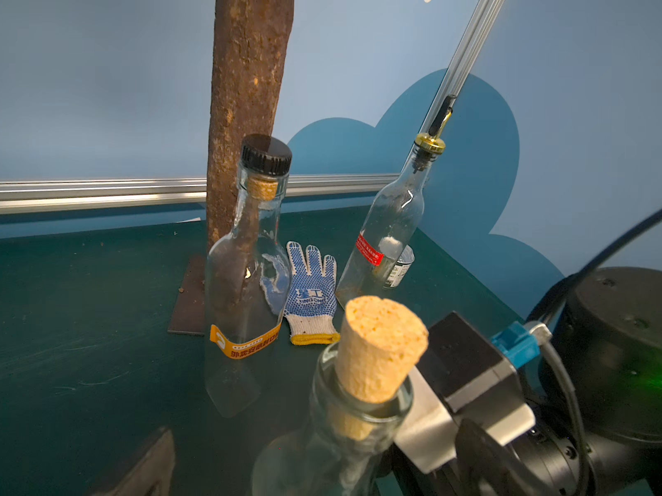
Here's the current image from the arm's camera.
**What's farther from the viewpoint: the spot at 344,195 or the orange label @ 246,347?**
It would be the spot at 344,195.

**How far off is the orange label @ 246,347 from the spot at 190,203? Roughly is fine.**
They're about 13 inches apart.

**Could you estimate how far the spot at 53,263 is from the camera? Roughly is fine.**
14 inches.

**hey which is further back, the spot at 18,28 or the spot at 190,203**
The spot at 190,203, by depth.

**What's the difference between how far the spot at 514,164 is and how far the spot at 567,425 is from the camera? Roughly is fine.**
About 18 inches further away.

